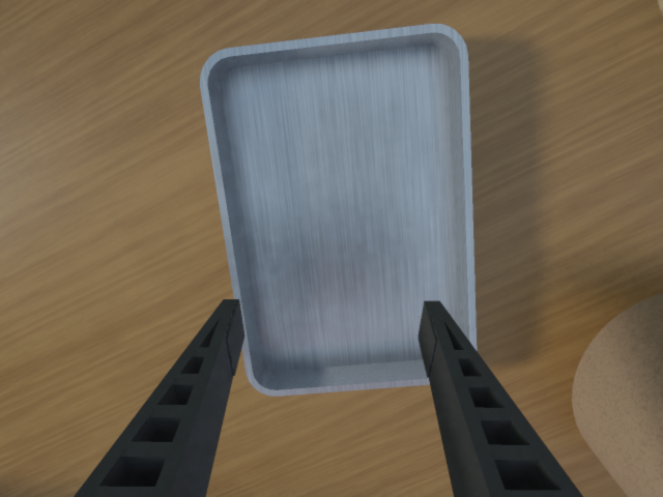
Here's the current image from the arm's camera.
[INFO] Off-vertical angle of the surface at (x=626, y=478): 2°
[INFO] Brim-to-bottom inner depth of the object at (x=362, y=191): 20 millimeters
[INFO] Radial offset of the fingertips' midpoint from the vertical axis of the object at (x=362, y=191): 22 millimeters
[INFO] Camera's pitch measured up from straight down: 12°
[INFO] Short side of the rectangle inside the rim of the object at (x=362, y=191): 110 millimeters
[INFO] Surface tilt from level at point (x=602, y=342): 87°
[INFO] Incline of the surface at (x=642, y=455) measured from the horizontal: 89°
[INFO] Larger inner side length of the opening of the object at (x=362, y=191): 161 millimeters
